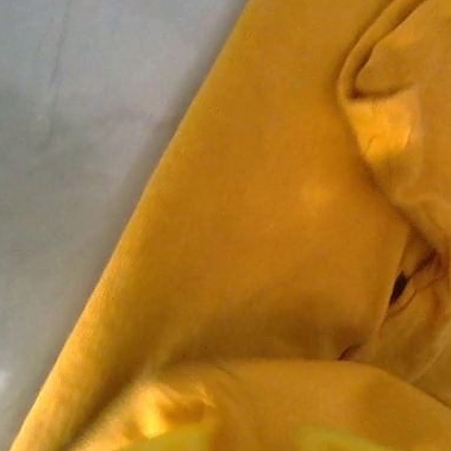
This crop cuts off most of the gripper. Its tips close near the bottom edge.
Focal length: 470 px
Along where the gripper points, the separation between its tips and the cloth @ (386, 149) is 0.065 m.
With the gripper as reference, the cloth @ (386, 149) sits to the right.
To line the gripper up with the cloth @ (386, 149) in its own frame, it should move 0.038 m right and 0.045 m up.
